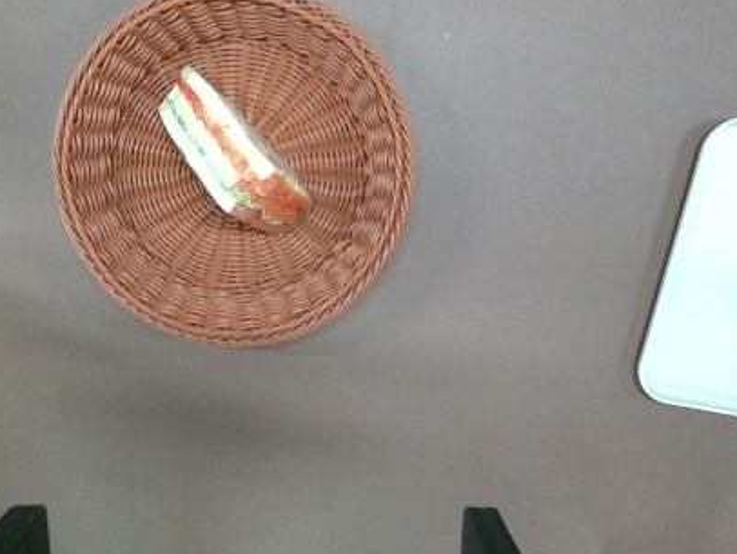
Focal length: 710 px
The range from the camera to the spot at (692, 327) is 67 cm.
Measured point to point, the spot at (276, 342) and the spot at (363, 122) are 20 cm apart.
From the viewpoint of this photo, the spot at (707, 413) is 69 cm away.
